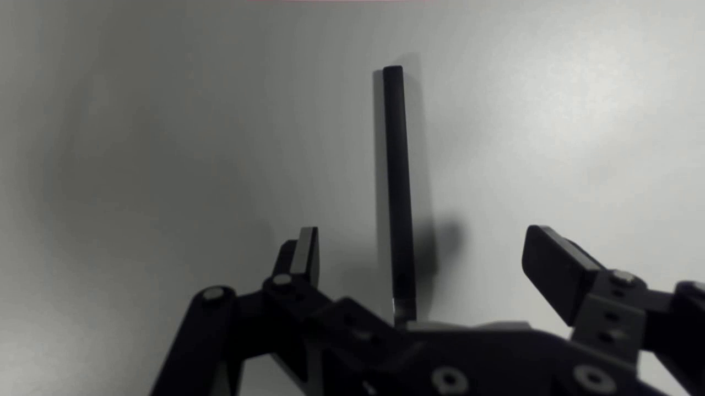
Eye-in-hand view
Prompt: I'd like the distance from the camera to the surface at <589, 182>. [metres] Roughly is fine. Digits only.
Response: 0.19

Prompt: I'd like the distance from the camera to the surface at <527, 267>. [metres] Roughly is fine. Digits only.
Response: 0.16

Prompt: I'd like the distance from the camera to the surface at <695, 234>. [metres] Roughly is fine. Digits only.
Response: 0.19

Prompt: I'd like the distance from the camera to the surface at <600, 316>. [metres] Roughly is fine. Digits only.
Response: 0.09

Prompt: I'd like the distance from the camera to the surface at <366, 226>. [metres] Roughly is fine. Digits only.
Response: 0.19

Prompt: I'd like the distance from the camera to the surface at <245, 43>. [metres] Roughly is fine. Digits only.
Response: 0.18

